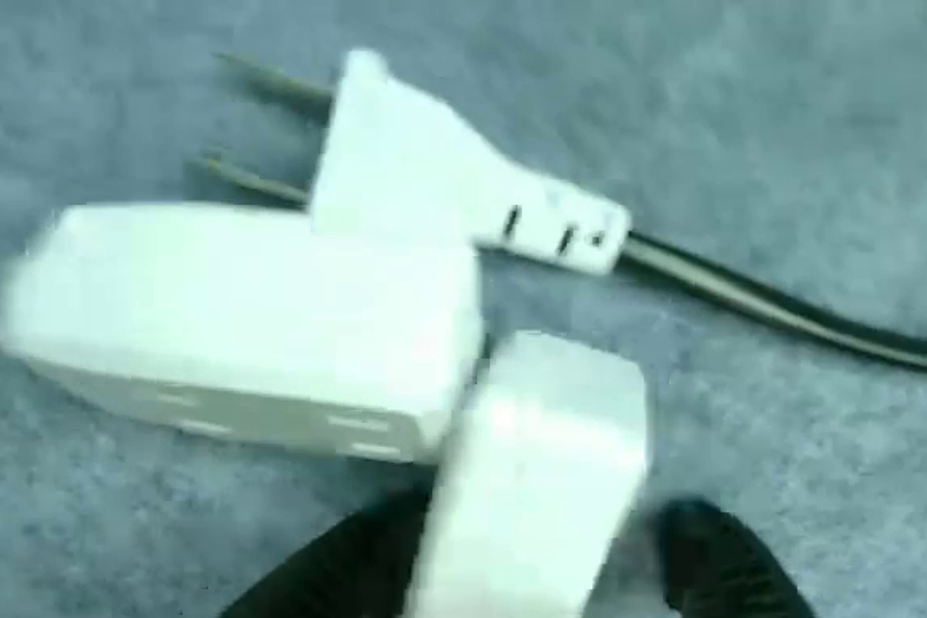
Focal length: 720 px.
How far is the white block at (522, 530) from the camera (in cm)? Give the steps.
True size ~ 2.7 cm
Opposite edges: (432, 500), (606, 558)
Apparent size = sqrt((606 - 432)**2 + (558 - 500)**2) = 183 px
Distance from the camera = focal length * true size / apparent size = 720 * 2.7 / 183 = 10.6 cm
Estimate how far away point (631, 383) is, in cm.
10.6
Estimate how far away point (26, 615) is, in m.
0.147
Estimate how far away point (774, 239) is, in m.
0.111
